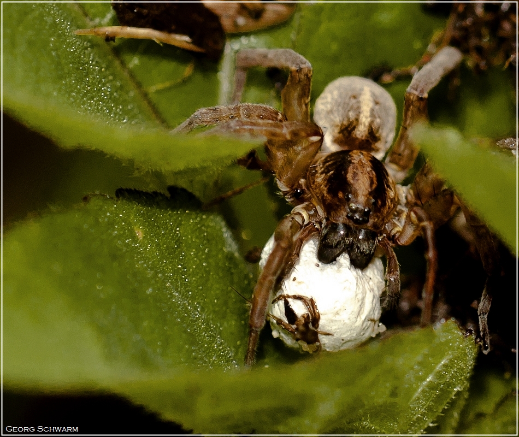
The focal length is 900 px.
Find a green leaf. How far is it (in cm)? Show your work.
Location: (121, 294)
Opposite edges: (5, 309), (250, 277)
Apparent size = √((250 − 5)² + (309 − 277)²) = 247 px
Real size ≈ 1.0 cm
Distance from the camera = focal length × real size / apparent size = 900 × 1.0 / 247 = 3.6 cm
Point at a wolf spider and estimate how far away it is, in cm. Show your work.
Location: (340, 171)
Opposite edges: (267, 51), (486, 343)
Apparent size = √((486 − 267)² + (343 − 51)²) = 365 px
Real size ≈ 1.9 cm
Distance from the camera = focal length × real size / apparent size = 900 × 1.9 / 365 = 4.7 cm
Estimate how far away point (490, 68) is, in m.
0.05
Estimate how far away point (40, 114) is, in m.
0.03
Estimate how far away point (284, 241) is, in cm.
4.2
